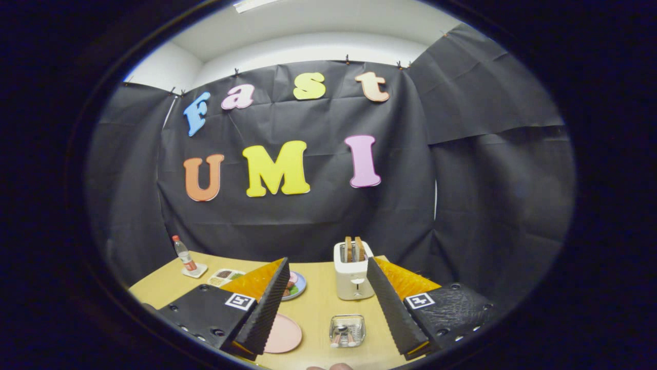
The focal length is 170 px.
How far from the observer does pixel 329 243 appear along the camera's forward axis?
0.841m

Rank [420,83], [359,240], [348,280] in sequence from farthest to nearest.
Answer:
[420,83] → [359,240] → [348,280]

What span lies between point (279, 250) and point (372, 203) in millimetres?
582

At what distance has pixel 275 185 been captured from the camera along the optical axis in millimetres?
831

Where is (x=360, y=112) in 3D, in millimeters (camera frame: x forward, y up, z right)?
(881, 522, 161)

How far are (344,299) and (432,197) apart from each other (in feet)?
2.480

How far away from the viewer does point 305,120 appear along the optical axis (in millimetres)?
854

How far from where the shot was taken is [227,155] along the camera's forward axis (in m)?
0.808

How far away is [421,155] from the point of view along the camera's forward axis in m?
0.826

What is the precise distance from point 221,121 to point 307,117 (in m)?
0.582

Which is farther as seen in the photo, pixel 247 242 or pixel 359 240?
pixel 247 242

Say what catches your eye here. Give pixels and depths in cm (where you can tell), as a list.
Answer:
- table (318,308): 38.2 cm
- toaster (353,275): 38.3 cm
- pink plate (285,334)
- wire cutlery holder (347,330)

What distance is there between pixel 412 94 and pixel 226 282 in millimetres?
1549

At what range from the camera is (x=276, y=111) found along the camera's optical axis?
2.752ft

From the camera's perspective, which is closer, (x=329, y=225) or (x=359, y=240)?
(x=359, y=240)

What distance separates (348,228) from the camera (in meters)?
0.855

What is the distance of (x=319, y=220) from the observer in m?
0.835

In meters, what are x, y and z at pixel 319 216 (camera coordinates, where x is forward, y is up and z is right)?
(0.836, -0.161, -0.070)
